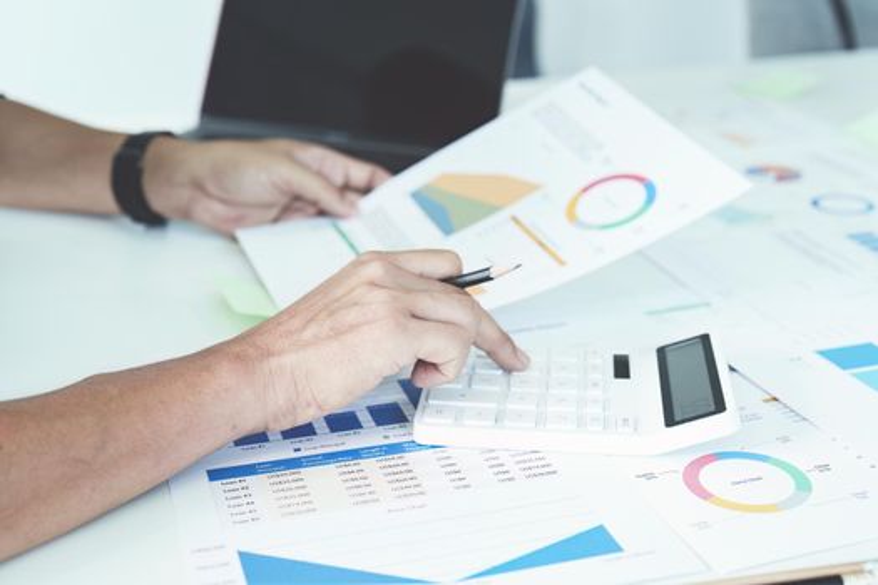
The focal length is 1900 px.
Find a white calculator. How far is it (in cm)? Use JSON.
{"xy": [586, 401], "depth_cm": 96.0}
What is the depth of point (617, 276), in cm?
115.0
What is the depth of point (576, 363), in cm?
99.9
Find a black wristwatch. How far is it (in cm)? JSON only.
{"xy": [134, 179], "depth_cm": 119.8}
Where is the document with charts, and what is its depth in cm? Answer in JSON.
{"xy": [519, 199], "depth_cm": 111.0}
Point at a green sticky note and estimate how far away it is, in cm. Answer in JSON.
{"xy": [778, 86], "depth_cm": 148.9}
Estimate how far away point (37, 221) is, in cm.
120.7
